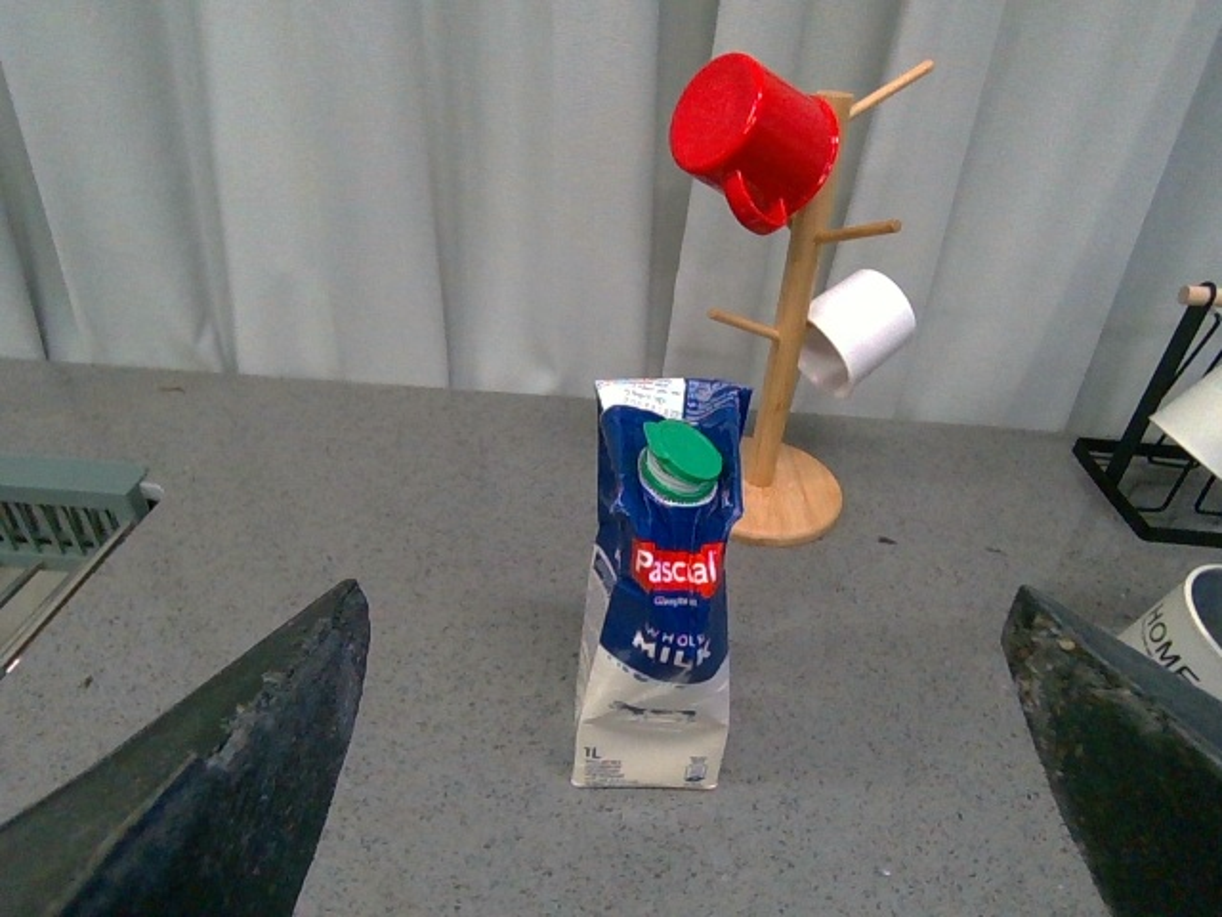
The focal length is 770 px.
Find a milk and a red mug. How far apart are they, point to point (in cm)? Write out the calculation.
Milk: pixel (659, 595), depth: about 28.8 cm
Red mug: pixel (753, 134), depth: about 39.1 cm
Difference across the image: about 22.6 cm
Depth difference = 39.1 - 28.8 = 10.3 cm
Total distance = sqrt(difference across the image^2 + depth difference^2) = sqrt(22.6^2 + 10.3^2) = 24.8 cm
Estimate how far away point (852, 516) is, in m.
0.590
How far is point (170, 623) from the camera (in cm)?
46.0
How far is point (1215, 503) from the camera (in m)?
0.632
